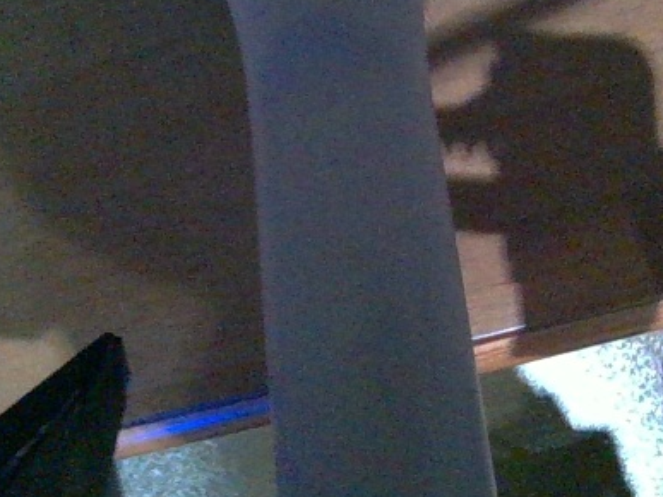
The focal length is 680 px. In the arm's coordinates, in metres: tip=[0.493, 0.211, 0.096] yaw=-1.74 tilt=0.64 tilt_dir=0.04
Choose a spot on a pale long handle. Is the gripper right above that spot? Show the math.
Pale long handle: at (382, 479)
Going straight down, the gripper lands at: (389, 361)
Offset right in the image ≈ 0.001 m
Offset up in the image ≈ -0.010 m
Image right, in the arm's axes = (cos(yaw), sin(yaw)) = (cos(-1.74), sin(-1.74)) = (-0.168, -0.986)
Image up, in the arm's axes = (-sin(yaw), cos(yaw)) = (0.986, -0.168)
Move = offset right × image right + offset up × image up = 0.001 × (-0.168, -0.986) + (-0.010) × (0.986, -0.168) = (-0.010, 0.001) m
Target = tip + move = (0.493, 0.211) + (-0.010, 0.001) = (0.483, 0.212) m
Distance to move = √((-0.010)² + 0.001²) = 0.010 m
Lined up (within 0.02 m)? 0.010 < 0.02, so yes
